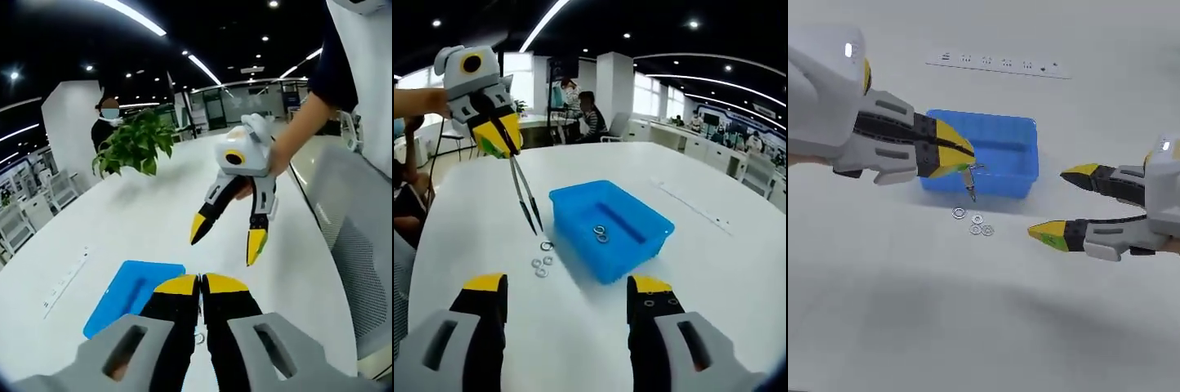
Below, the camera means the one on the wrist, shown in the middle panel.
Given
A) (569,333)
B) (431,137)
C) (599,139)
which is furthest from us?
(431,137)

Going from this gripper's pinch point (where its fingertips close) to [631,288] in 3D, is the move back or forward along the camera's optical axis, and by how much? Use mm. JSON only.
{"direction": "back", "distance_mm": 29}

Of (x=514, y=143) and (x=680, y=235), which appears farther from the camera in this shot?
(x=680, y=235)

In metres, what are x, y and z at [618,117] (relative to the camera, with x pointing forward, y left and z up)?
(2.303, -0.443, 1.125)

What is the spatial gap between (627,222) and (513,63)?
4.583m

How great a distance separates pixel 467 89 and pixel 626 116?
2.484 metres

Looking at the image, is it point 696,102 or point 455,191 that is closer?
point 455,191

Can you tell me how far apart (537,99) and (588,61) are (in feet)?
6.142

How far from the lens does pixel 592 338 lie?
0.425 feet

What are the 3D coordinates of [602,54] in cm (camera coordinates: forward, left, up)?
(337.0, -44.5, 367.9)

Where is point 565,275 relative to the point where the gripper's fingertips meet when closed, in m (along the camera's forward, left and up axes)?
(0.075, 0.017, -0.036)

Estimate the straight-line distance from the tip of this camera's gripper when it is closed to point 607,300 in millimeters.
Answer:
82

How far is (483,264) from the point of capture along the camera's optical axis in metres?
0.188

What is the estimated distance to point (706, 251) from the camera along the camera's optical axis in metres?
0.247

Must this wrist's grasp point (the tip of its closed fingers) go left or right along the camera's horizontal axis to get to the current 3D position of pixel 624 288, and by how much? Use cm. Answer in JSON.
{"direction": "right", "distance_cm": 5.7}

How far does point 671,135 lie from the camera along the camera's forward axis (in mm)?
3002

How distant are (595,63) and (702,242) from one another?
520.6cm

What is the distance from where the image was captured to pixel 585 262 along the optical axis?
0.220 m

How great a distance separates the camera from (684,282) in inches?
7.65

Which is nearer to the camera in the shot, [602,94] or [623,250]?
[623,250]

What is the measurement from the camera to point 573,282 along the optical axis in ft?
0.626

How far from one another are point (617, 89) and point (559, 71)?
264.2 centimetres

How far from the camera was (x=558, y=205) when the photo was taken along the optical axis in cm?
24.9

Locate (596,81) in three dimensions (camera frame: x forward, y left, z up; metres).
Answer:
(3.921, -0.276, 3.060)

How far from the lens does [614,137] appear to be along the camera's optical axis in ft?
6.883

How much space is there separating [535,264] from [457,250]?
129mm

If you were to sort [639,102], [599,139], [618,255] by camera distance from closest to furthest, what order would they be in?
[618,255]
[599,139]
[639,102]
